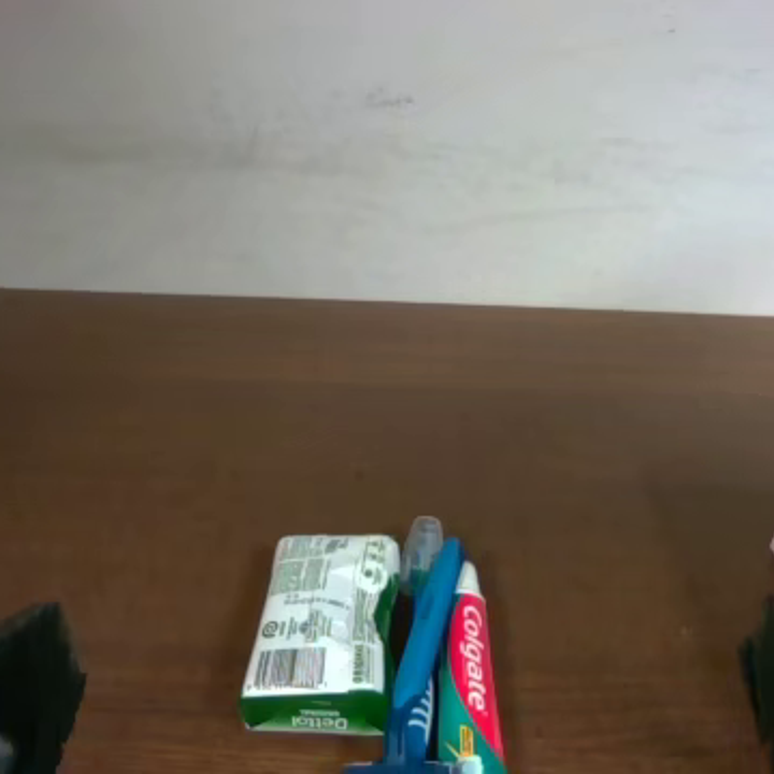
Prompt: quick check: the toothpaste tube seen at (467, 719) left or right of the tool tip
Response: Right

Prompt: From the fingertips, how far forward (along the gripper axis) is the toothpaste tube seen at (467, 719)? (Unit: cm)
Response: 10.2 cm

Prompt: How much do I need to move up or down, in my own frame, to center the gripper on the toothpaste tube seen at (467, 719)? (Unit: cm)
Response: Down by 14.4 cm

